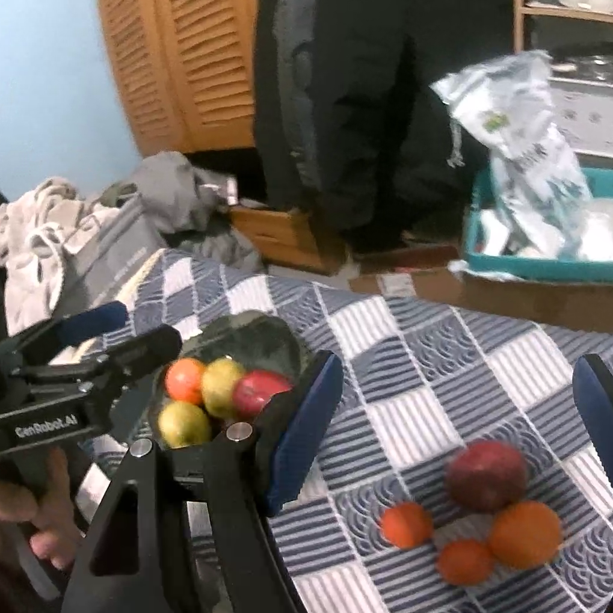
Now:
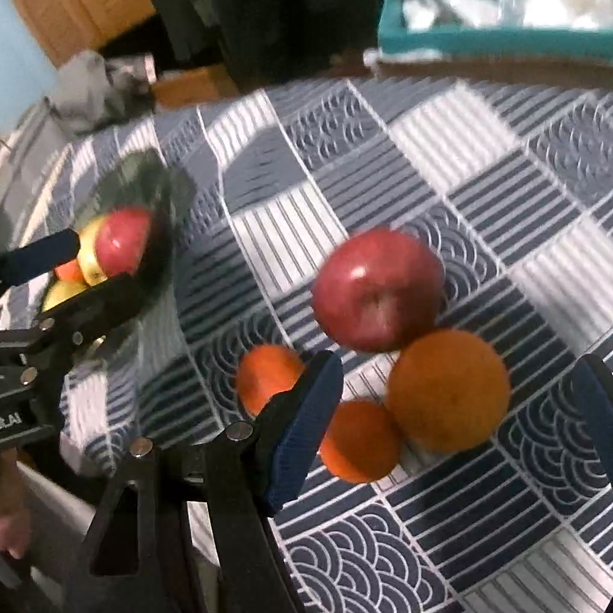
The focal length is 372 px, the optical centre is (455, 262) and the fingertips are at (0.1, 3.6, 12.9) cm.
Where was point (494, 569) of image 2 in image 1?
out of view
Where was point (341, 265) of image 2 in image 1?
[468, 462]
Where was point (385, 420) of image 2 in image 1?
[486, 552]
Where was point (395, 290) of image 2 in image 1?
[503, 480]
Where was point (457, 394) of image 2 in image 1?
[528, 534]
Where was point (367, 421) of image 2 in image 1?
[475, 552]
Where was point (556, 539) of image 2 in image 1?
out of view
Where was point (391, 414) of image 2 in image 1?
[491, 549]
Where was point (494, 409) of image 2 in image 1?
[548, 543]
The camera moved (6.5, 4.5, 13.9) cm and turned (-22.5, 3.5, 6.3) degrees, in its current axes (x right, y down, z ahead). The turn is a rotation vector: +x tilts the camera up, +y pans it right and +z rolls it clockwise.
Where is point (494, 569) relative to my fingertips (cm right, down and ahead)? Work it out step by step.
In image 1: out of view, so can't triangulate
Depth ≈ 14.9 cm
Right of the camera ≈ 2.1 cm
Down from the camera ≈ 16.6 cm
From the fingertips = (right, down, depth) − fingertips = (2.1, 16.6, 14.9) − (0.1, 3.6, 12.9) = (2.0, 13.0, 2.0) cm
If I closed now, would that point be between the fingertips? no
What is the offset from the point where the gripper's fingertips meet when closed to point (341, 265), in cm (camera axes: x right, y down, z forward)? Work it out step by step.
In image 1: (468, 462)
Lens distortion: too large to triangulate
Depth ≈ 18.1 cm
Right of the camera ≈ -5.7 cm
Down from the camera ≈ 0.1 cm
From the fingertips = (right, down, depth) − fingertips = (-5.7, 0.1, 18.1) − (0.1, 3.6, 12.9) = (-5.8, -3.5, 5.2) cm
If I closed now, would that point be between the fingertips? no
